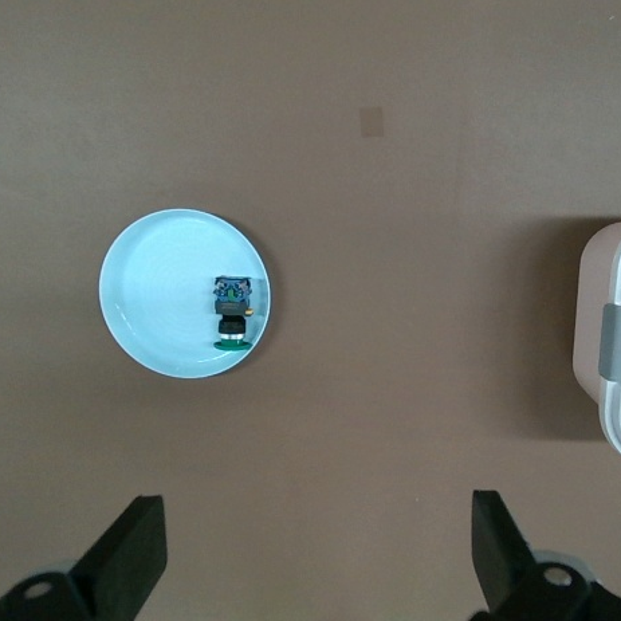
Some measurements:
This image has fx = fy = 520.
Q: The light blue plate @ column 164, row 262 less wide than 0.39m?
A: yes
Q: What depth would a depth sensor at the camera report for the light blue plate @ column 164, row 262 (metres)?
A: 0.568
